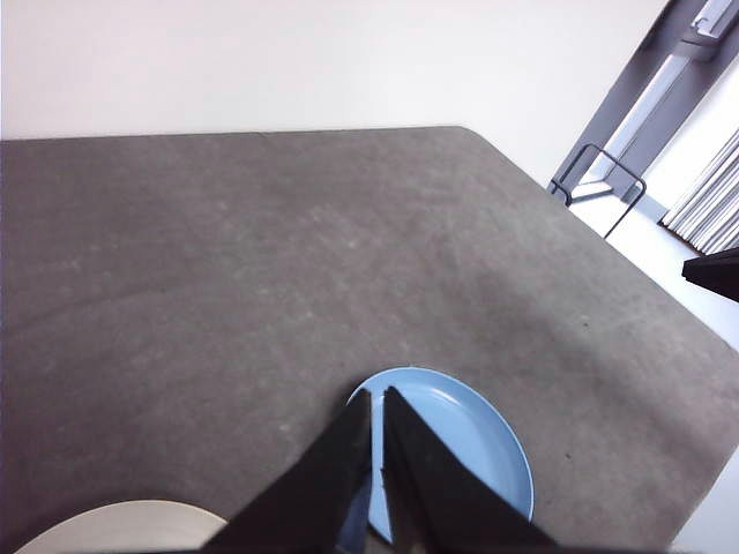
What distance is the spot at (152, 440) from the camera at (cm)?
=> 43.7 cm
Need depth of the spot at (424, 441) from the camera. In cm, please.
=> 9.4 cm
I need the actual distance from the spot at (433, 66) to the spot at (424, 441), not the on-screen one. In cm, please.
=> 102.2 cm
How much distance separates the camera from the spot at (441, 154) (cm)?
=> 105.4 cm
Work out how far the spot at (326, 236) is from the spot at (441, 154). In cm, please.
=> 43.0 cm
